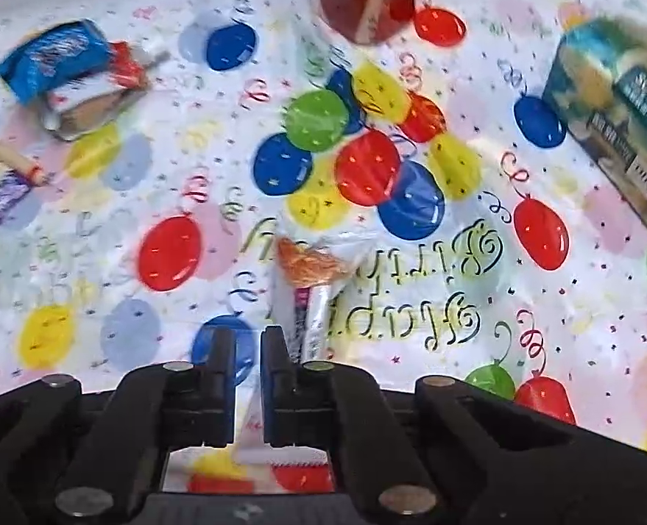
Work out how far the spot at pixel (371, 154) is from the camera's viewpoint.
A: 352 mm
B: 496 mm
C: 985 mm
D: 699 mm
A
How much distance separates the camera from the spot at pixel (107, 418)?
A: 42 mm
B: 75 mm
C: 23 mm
B
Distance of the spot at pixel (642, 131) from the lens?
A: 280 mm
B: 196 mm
A
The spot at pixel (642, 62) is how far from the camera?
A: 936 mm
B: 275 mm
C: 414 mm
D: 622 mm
B
